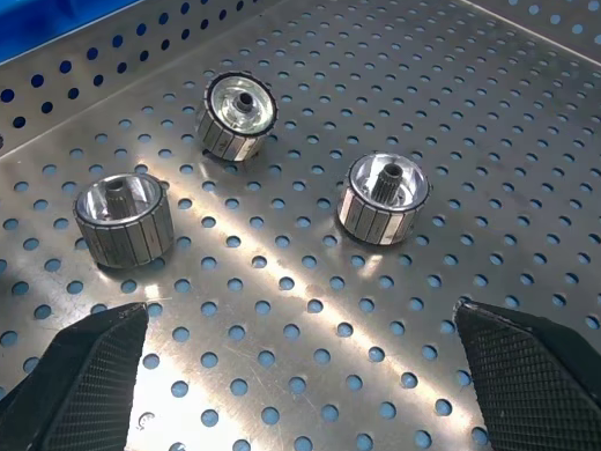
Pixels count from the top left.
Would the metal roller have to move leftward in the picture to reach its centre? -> no
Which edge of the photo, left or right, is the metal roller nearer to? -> left
